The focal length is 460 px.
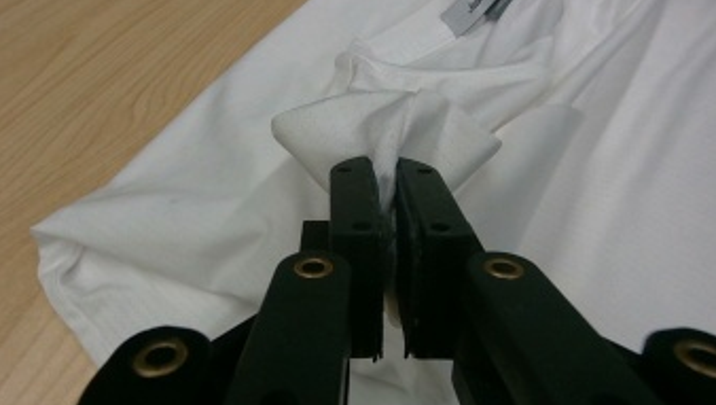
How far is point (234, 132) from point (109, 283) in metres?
0.081

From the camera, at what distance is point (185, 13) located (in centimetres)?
25.4

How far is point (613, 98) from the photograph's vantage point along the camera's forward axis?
214 mm

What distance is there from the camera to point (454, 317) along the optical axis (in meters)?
0.087

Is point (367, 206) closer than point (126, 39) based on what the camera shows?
Yes

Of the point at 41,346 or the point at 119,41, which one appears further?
the point at 119,41

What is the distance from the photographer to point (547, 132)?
7.92 inches

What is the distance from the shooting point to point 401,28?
0.782 feet

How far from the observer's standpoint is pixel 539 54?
224mm

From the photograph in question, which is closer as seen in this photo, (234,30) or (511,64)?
(511,64)

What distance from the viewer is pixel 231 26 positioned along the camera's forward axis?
24.7 cm

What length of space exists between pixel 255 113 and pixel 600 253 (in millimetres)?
156

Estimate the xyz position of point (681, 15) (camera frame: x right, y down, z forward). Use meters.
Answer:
(0.168, -0.097, 0.241)

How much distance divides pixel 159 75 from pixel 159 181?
69 mm

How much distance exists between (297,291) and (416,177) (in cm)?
5.0

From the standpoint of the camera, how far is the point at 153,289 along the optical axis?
17.1 cm

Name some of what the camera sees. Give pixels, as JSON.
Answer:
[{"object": "white cloth", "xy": [386, 132]}]

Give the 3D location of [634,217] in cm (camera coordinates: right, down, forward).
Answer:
(10.9, 0.6, 18.4)
